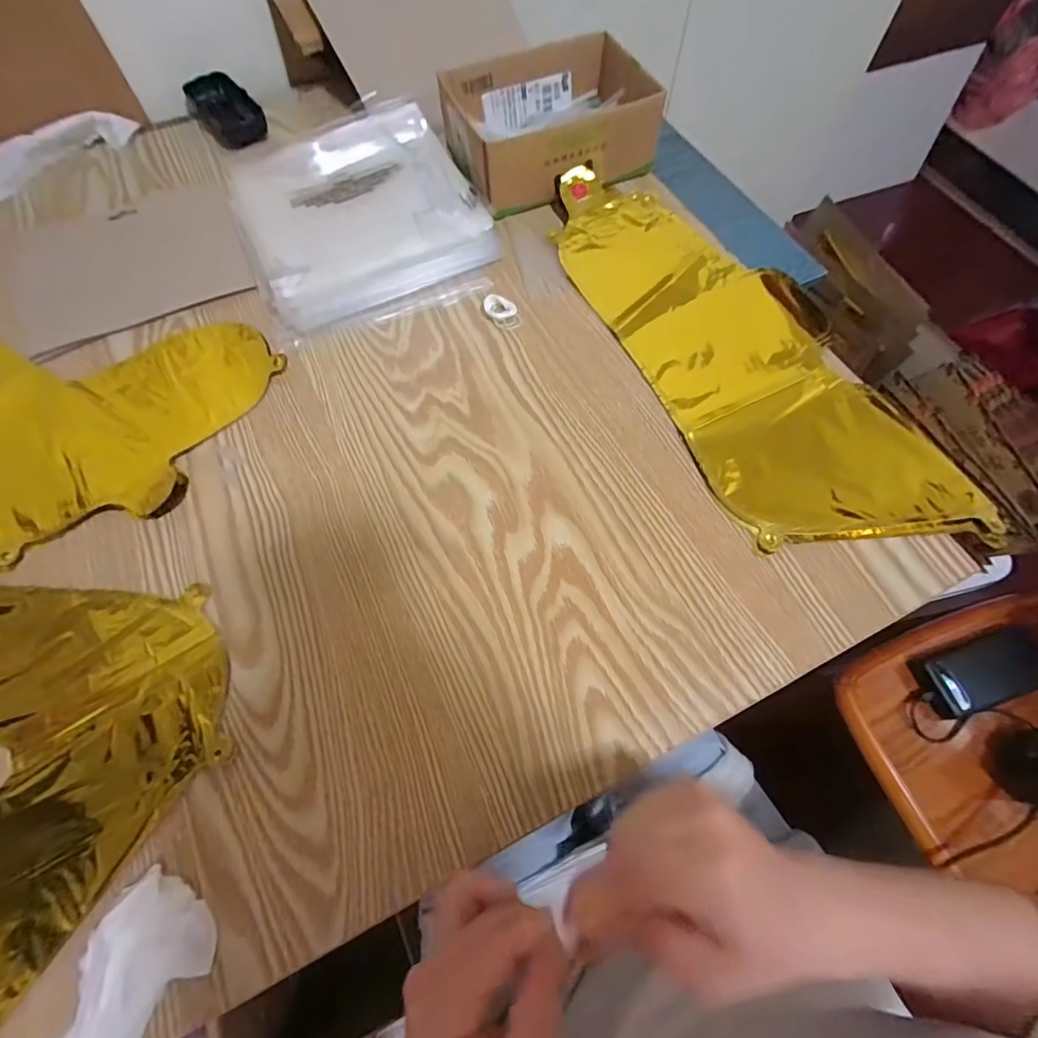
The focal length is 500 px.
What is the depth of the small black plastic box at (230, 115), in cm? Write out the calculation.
Edge pixels: (194, 78), (257, 143)
Actual span ~ 10.1 cm
Apparent span = sqrt((257 - 194)**2 + (143 - 78)**2) = 91 px
Distance from the camera = focal length * actual span / apparent span = 500 * 10.1 / 91 = 55.5 cm
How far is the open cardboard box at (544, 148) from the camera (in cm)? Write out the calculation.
Edge pixels: (449, 150), (665, 89)
Actual span ~ 22.3 cm
Apparent span = sqrt((665 - 449)**2 + (150 - 89)**2) = 224 px
Distance from the camera = focal length * actual span / apparent span = 500 * 22.3 / 224 = 49.8 cm
